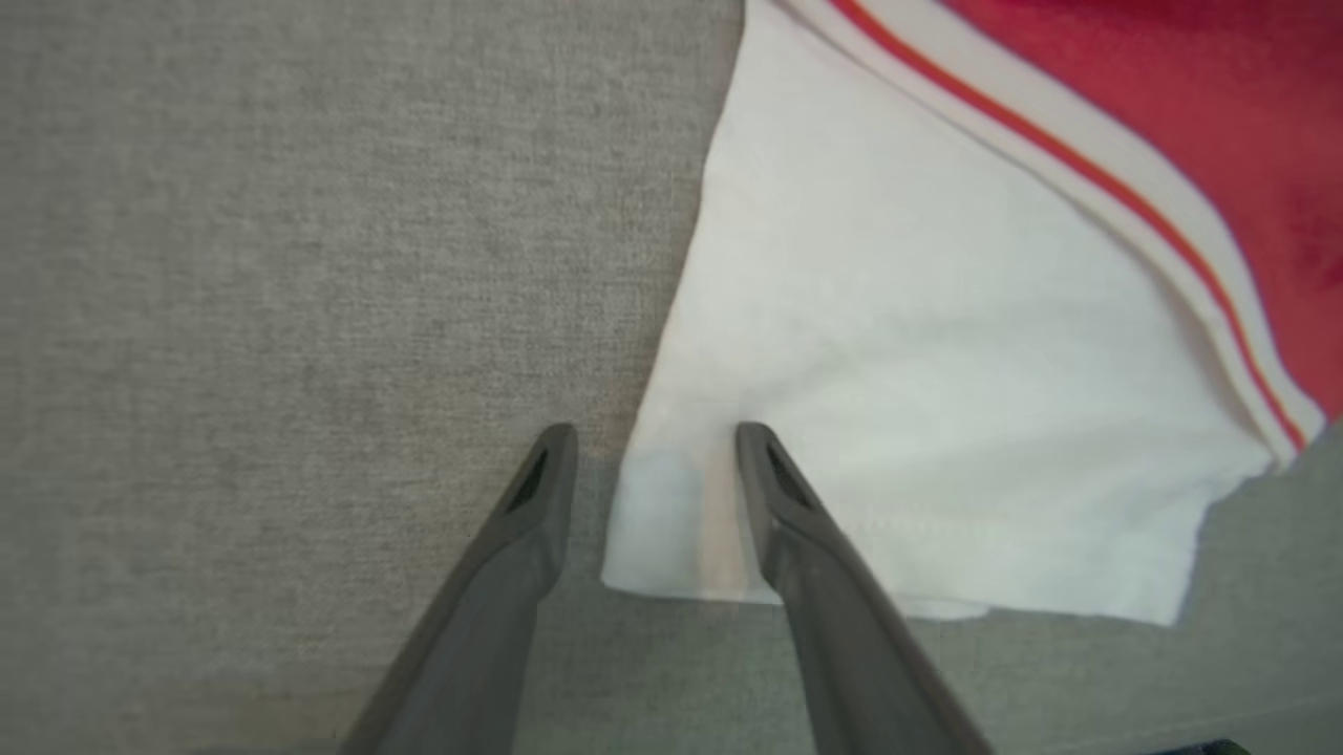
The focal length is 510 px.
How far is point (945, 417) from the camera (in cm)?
10.5
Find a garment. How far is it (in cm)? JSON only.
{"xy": [1023, 391], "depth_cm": 10.9}
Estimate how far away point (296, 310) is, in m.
0.089
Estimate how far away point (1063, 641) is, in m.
0.117
